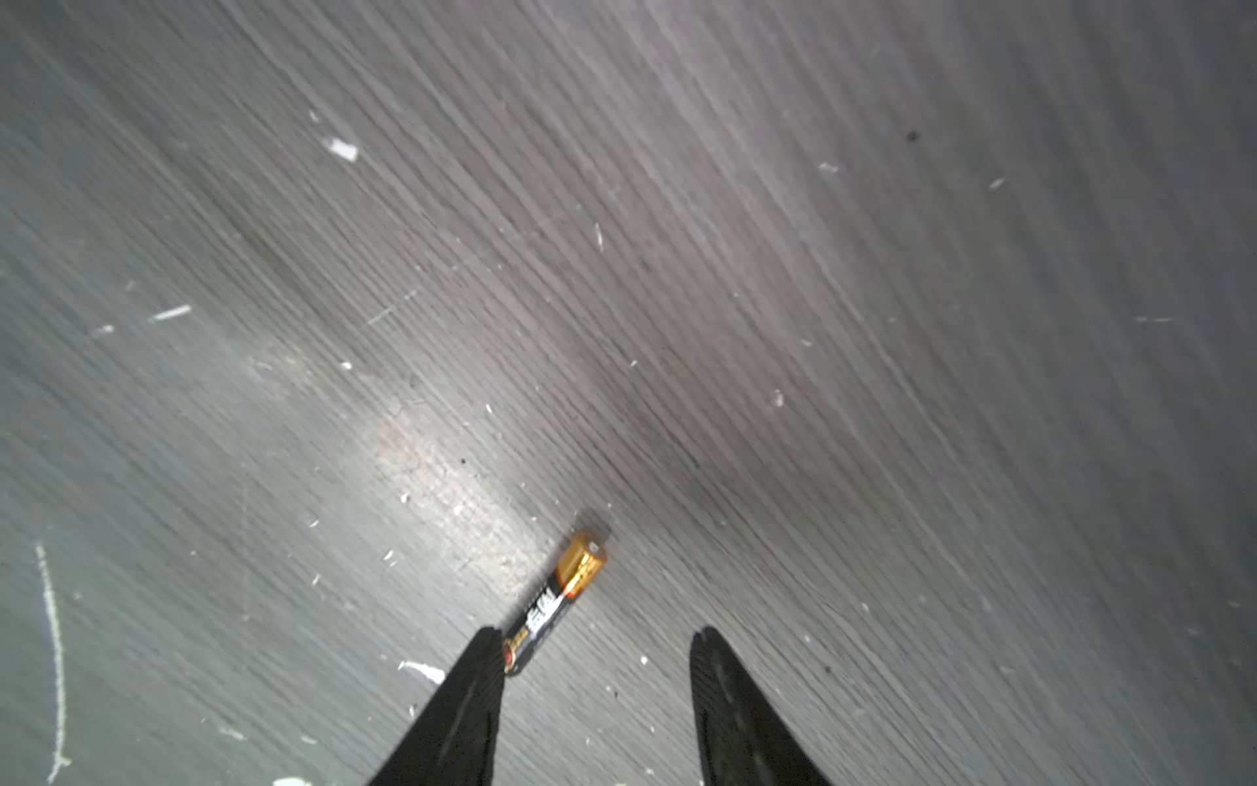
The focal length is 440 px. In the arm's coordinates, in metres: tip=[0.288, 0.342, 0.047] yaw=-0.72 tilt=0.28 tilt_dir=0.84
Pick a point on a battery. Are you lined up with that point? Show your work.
Battery: pixel (582, 561)
Spot straight below the gripper: (594, 576)
Error right in the picture ≈ -0.003 m
Error up in the picture ≈ 0.004 m
Picture right, in the arm's axes = (cos(yaw), sin(yaw)) = (cos(-0.72), sin(-0.72)) = (0.752, -0.659)
Picture up, in the arm's axes = (-sin(yaw), cos(yaw)) = (0.659, 0.752)
Move = error right * picture right + error up * picture up = -0.003 * (0.752, -0.659) + 0.004 * (0.659, 0.752) = (0.000, 0.005) m
Target = tip + move = (0.288, 0.342) + (0.000, 0.005) = (0.288, 0.347) m
Length of the move = sqrt(0.000^2 + 0.005^2) = 0.005 m
Lined up (within 0.02 m)? 0.005 < 0.02, so yes
